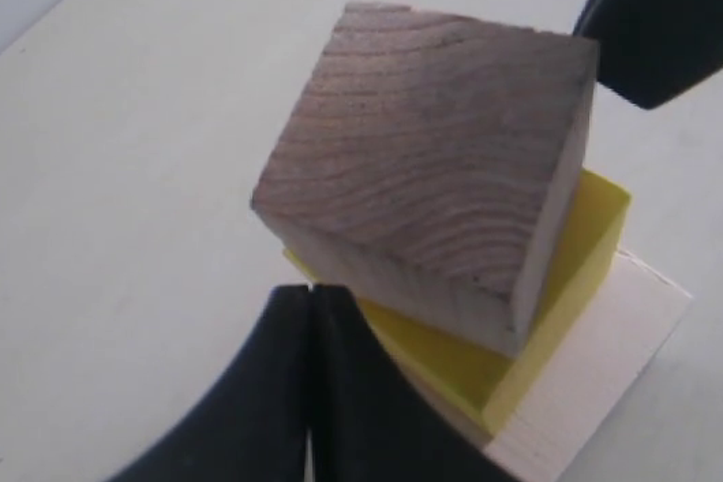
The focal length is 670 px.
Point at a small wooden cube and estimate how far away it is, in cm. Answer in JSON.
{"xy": [419, 176], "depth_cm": 11.5}
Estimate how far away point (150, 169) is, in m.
0.375
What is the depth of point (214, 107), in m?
0.384
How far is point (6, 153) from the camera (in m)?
0.413
